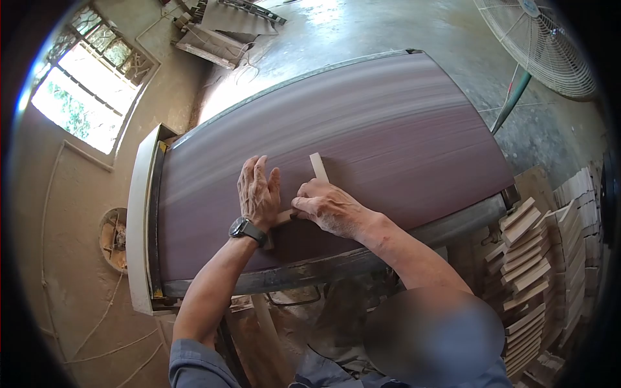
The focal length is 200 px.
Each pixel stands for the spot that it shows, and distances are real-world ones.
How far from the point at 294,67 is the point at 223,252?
2084mm

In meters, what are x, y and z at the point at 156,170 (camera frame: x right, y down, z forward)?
(-0.570, -0.098, 0.546)

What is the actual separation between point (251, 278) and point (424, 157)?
0.43 m

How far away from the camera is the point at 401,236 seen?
26.4cm

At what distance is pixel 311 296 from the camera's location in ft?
3.46

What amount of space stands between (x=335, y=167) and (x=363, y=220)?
14.3 cm

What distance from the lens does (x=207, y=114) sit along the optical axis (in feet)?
6.31

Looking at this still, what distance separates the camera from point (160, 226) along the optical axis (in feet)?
1.58

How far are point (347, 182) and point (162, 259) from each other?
0.57 m

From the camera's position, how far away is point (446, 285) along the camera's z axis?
20.1 centimetres

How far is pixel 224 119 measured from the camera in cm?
52.5

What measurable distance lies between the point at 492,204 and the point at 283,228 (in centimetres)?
43.7

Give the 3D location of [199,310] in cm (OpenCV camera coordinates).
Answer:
(-15.8, 15.5, 20.6)

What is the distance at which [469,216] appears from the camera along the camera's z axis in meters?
0.30

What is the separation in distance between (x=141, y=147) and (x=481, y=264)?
1.31 meters

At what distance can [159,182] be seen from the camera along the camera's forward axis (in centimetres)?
54.8

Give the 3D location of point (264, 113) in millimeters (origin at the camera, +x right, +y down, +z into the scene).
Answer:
(-129, -217, 472)

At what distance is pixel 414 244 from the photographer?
0.25 meters
